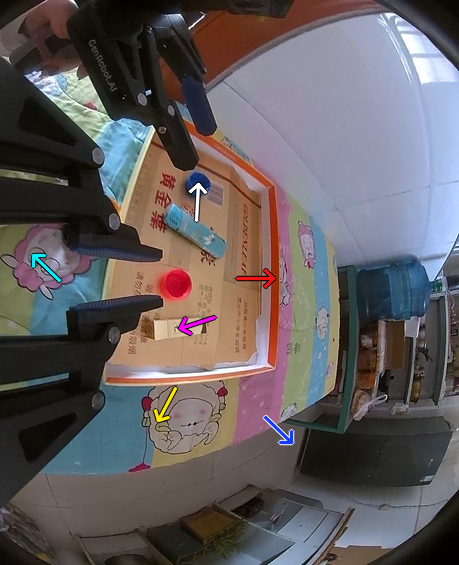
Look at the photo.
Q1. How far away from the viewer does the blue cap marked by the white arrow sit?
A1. 252 mm

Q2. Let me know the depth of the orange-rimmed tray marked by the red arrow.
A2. 313 mm

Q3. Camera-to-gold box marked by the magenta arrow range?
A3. 202 mm

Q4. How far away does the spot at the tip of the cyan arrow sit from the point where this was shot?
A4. 133 mm

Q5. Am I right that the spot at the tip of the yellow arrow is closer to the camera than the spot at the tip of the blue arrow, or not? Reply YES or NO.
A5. YES

